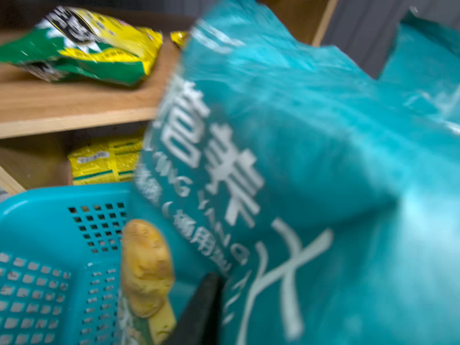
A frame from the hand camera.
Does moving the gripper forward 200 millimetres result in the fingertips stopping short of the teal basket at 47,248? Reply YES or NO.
NO

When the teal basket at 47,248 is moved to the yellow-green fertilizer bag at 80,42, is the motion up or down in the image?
up

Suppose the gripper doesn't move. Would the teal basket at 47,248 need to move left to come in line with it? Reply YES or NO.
NO

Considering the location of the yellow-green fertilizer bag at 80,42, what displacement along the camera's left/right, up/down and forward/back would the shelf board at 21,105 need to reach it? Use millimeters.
39 right, 53 up, 10 forward

